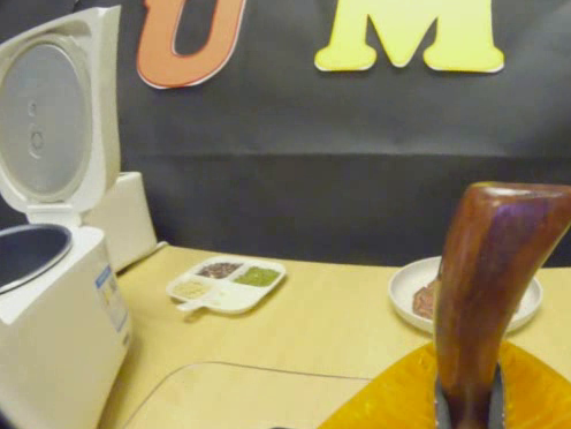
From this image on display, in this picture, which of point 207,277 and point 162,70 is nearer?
point 207,277

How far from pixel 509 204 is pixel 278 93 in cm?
65.5

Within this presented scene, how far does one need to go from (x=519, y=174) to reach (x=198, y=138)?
0.623 metres

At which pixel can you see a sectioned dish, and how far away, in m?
(227,281), 0.535 m

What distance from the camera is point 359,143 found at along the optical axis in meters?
0.631

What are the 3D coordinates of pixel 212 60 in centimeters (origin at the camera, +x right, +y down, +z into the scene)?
(-18.1, -33.3, 69.2)

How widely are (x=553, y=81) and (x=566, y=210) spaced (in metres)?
0.630

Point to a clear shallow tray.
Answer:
(207, 420)

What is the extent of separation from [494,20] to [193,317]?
2.369ft

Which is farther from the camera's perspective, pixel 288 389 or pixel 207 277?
pixel 207 277

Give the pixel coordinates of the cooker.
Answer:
(40,326)

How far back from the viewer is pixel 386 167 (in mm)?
623

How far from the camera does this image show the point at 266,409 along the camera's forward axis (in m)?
0.288

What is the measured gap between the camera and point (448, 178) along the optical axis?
0.588 m

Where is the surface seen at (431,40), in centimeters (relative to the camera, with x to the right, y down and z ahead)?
(23.1, -35.5, 55.6)

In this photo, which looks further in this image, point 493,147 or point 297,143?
point 297,143

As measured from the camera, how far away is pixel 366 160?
633mm

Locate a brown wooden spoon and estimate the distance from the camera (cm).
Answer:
[496, 258], 6.6 cm

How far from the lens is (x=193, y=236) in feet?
2.566

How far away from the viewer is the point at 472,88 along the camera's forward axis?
54.2 centimetres

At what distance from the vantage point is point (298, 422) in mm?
268

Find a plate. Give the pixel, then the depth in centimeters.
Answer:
(413,281), 46.7 centimeters
